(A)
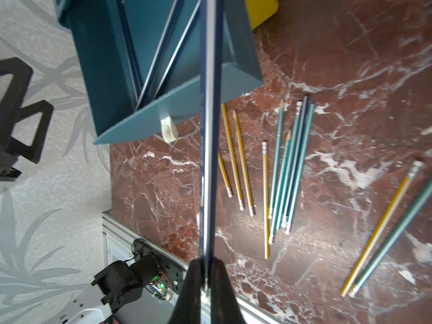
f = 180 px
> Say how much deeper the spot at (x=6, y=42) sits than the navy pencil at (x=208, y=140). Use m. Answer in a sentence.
Seen from the camera, the spot at (x=6, y=42) lies further off than the navy pencil at (x=208, y=140) by about 0.354 metres.
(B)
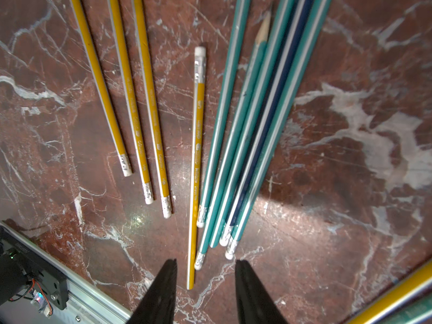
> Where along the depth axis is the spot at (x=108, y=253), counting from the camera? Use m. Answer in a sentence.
The spot at (x=108, y=253) is at a depth of 0.212 metres.
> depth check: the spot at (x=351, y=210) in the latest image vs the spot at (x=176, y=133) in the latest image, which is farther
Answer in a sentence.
Between the spot at (x=351, y=210) in the latest image and the spot at (x=176, y=133) in the latest image, the more distant from the lens is the spot at (x=176, y=133) in the latest image.
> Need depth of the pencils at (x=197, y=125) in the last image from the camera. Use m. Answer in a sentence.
The pencils at (x=197, y=125) in the last image appears at a camera distance of 0.125 metres.
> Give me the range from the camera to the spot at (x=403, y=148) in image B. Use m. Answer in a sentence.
Looking through the camera, the spot at (x=403, y=148) in image B is about 0.098 metres away.
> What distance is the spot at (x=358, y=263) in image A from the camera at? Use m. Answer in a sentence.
Seen from the camera, the spot at (x=358, y=263) in image A lies at a depth of 0.251 metres.
